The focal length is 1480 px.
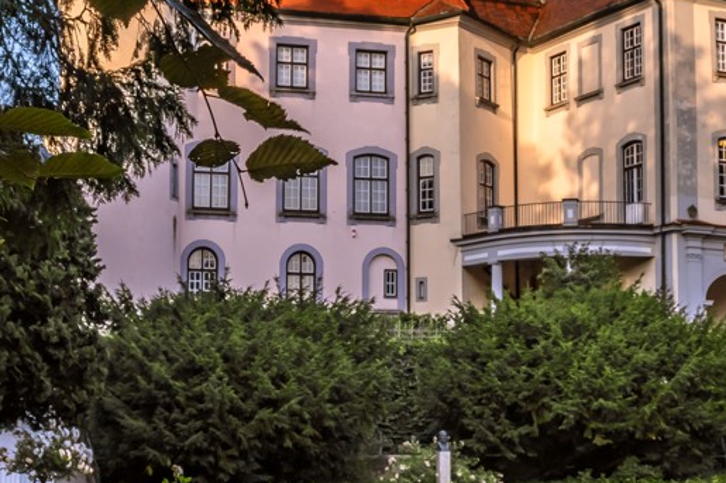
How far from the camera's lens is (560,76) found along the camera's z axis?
37994mm

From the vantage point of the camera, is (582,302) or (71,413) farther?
(582,302)

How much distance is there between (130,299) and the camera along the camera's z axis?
24987 mm

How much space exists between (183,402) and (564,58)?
62.2 ft

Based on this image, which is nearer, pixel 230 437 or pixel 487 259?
pixel 230 437

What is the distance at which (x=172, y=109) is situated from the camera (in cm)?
783

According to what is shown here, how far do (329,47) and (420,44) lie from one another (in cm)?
227

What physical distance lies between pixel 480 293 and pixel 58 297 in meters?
18.8

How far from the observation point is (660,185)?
112ft

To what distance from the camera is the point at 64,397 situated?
18.7 metres

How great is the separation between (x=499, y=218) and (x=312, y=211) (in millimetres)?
4588

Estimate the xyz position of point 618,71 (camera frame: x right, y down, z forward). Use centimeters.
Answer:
(621, -415, 3564)

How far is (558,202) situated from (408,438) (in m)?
12.7

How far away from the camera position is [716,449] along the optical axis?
82.4 feet

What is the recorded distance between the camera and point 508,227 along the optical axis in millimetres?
34915

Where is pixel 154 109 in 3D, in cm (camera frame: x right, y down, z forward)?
(-107, -68, 769)

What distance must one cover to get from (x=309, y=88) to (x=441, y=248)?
5137 mm

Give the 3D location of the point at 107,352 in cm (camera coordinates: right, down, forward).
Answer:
(-360, 158, 2119)

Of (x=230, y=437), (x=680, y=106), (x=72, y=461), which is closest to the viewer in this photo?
(x=72, y=461)

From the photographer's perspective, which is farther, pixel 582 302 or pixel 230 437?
pixel 582 302

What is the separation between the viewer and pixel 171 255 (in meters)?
35.0

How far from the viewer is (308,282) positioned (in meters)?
36.0

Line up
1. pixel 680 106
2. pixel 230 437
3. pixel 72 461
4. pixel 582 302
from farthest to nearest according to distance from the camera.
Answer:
1. pixel 680 106
2. pixel 582 302
3. pixel 230 437
4. pixel 72 461
